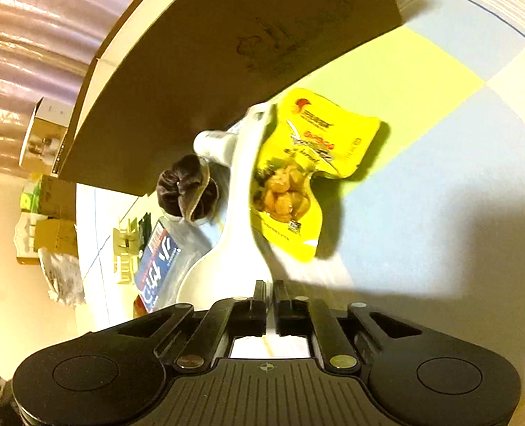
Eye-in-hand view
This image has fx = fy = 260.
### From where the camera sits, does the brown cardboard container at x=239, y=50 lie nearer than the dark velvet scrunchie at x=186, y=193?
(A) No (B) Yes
B

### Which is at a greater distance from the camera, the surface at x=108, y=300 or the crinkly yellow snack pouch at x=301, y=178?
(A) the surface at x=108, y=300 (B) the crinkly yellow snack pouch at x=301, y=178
A

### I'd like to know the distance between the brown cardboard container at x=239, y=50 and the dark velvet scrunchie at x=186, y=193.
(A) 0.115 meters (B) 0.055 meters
A

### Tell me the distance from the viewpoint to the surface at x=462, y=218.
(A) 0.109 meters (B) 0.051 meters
A

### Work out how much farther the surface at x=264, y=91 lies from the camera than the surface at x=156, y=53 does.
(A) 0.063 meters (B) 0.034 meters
A

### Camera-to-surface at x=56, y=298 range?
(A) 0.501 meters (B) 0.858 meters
B

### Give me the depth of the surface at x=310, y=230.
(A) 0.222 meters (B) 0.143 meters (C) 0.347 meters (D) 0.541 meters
B

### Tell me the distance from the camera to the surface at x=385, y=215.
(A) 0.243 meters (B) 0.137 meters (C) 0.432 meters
B

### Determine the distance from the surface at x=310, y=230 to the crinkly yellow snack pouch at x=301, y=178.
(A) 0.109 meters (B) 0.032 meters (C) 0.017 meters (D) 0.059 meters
B

